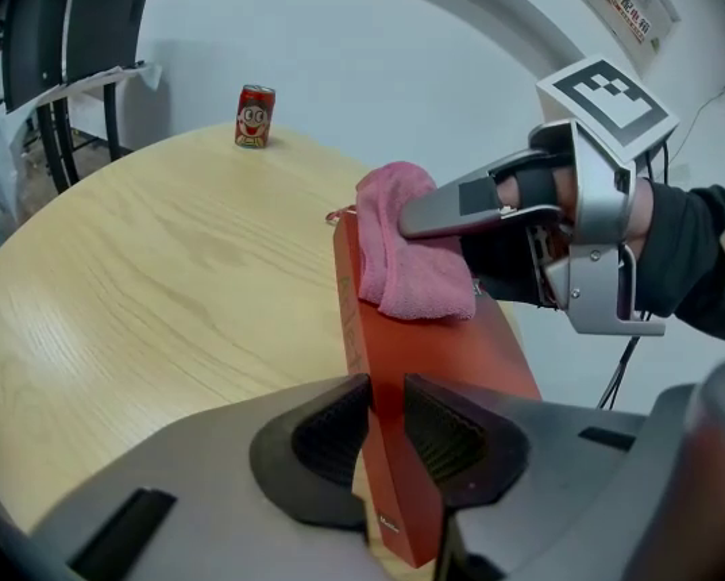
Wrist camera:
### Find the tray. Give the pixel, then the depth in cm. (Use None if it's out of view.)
None

### Which is closer to where the photo was taken from, the surface at x=536, y=119 or the surface at x=290, y=166?
The surface at x=290, y=166.

### Point to the pink cloth, then give the depth in cm. (Use None if it's out of view.)
x=408, y=254, 14 centimetres

### At which pixel can you see the can, and how far away, in cm? (Use None if it's out of view.)
x=255, y=115, 21 centimetres

### Is the surface at x=300, y=165 in excess of 14 centimetres from the lens?
Yes.

